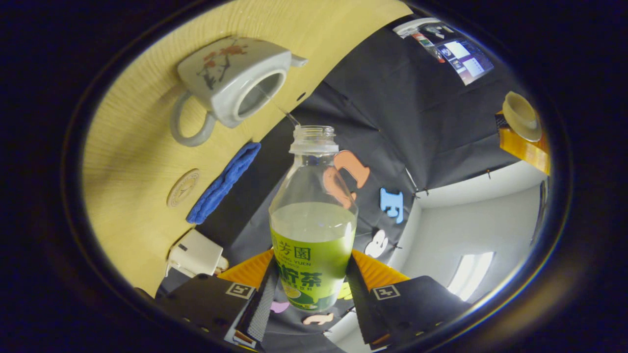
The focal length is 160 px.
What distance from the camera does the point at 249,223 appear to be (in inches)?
24.69

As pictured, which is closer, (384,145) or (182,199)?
(182,199)

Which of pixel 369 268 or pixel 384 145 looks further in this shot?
pixel 384 145

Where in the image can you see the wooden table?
(127,161)

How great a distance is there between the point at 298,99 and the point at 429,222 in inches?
108.52

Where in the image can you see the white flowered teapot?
(230, 78)

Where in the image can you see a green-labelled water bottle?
[314,231]

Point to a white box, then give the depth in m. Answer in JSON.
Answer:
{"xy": [196, 254], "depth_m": 0.348}

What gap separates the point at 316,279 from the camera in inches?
3.61

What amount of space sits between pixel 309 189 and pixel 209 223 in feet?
2.178

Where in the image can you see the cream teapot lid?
[521, 114]

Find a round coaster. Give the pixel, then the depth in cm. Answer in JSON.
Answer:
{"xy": [182, 188], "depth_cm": 22.4}

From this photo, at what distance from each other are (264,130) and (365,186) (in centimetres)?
75.3

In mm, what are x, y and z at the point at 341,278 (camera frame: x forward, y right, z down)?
(106, 21, 92)

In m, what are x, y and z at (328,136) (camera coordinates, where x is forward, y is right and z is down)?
(0.100, 0.009, -0.032)

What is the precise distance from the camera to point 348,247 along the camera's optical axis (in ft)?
0.327

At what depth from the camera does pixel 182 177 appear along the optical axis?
20.4 centimetres

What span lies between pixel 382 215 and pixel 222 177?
1.119 m

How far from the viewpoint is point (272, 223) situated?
9.9 centimetres

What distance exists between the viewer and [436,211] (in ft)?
6.749

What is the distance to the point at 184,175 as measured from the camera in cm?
20.8

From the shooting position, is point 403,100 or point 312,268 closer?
point 312,268

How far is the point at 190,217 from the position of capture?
0.348 metres
